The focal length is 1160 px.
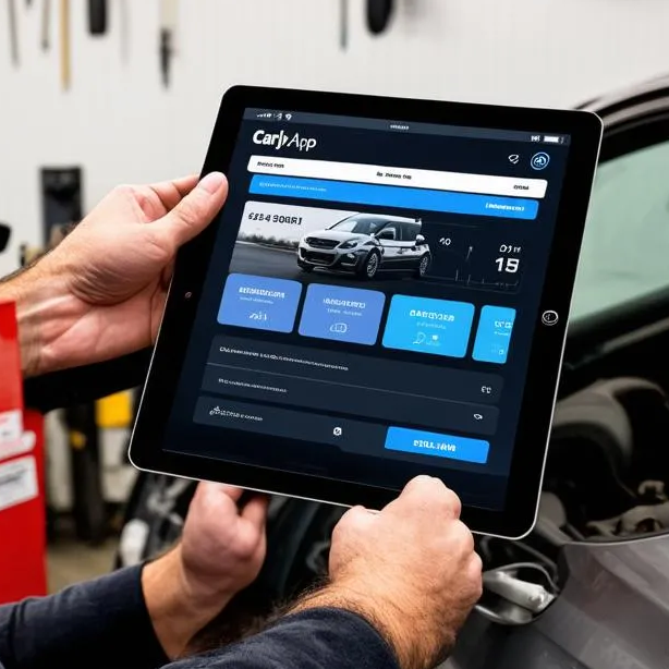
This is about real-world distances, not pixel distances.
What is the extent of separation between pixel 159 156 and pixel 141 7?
0.46 meters

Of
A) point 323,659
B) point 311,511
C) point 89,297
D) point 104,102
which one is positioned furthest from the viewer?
point 104,102

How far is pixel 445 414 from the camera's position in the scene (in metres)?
1.08

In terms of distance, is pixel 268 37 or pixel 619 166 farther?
pixel 268 37

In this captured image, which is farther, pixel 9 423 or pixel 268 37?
pixel 268 37

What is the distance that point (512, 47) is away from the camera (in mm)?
3027

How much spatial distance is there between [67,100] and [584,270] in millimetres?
1784

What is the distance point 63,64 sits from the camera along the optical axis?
12.1ft

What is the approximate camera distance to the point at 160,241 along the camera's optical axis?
1245 mm

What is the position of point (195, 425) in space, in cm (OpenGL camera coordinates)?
(-14, -9, -115)

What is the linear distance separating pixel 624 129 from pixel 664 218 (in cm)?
123

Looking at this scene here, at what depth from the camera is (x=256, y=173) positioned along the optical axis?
47.7 inches

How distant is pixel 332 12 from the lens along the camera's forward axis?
129 inches

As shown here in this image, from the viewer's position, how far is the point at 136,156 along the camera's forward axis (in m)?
3.65

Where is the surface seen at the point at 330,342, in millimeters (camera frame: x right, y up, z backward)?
(-4, -8, -1127)

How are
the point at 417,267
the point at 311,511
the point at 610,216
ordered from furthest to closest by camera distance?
1. the point at 610,216
2. the point at 311,511
3. the point at 417,267

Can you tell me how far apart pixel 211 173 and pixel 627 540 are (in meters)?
0.56

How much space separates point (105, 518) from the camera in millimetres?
3793

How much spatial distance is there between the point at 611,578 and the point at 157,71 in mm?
2782

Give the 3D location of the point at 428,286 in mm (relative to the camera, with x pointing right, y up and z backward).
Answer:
(89, 46, -1106)

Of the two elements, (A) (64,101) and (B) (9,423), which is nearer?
(B) (9,423)

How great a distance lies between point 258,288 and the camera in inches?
46.1

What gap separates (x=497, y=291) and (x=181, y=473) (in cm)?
35
